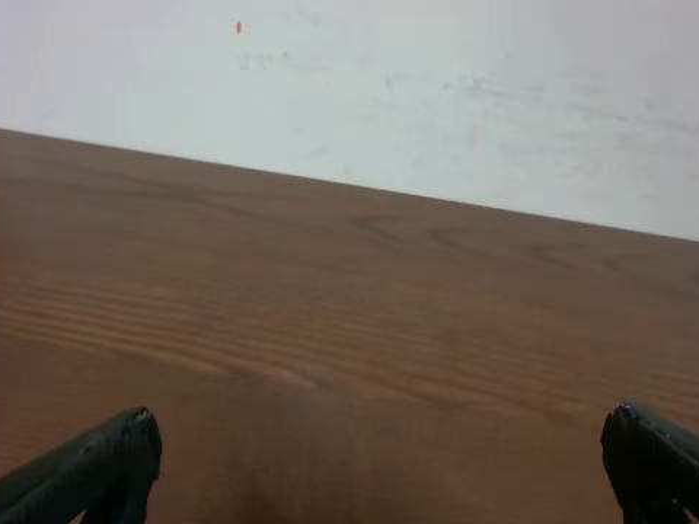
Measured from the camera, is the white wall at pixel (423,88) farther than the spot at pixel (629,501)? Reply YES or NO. YES
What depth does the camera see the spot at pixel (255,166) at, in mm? 621mm
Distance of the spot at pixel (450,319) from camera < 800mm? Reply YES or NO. YES
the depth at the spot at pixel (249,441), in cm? 28.2cm
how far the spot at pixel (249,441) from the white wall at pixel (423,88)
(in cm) 43.0cm
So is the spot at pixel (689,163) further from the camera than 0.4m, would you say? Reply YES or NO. YES
